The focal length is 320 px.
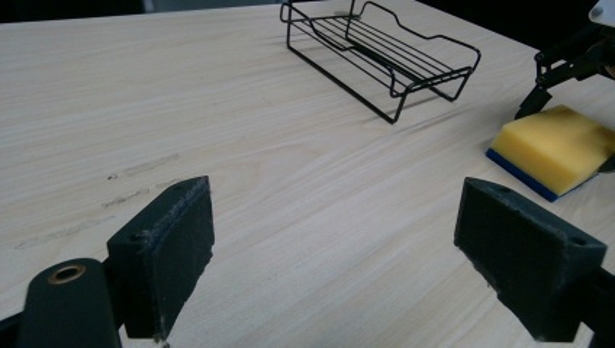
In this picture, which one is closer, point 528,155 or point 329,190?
point 329,190

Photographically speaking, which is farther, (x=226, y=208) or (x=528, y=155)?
(x=528, y=155)

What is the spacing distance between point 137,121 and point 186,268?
0.768ft

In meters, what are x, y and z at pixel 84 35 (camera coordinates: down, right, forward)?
(-0.166, -0.266, 0.373)

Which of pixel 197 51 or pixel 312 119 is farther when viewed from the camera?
pixel 197 51

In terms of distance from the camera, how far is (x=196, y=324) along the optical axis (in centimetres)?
16.1

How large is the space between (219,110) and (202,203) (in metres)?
0.223

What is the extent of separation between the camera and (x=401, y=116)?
0.331m

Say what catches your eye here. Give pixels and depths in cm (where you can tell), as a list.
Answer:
- wire rack (385, 50)
- sponge (554, 145): 26.4 cm

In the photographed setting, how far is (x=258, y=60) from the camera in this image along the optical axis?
14.97 inches

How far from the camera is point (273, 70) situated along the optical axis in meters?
0.367

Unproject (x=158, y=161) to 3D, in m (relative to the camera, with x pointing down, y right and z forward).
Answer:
(-0.010, -0.114, 0.240)

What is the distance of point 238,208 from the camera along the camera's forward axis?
21.8cm

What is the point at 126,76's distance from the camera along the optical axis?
1.048ft

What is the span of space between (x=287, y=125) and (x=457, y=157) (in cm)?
16.1

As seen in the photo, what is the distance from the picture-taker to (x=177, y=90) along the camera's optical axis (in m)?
0.313

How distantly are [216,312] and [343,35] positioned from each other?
42.8 centimetres

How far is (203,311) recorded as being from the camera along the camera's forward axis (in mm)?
166
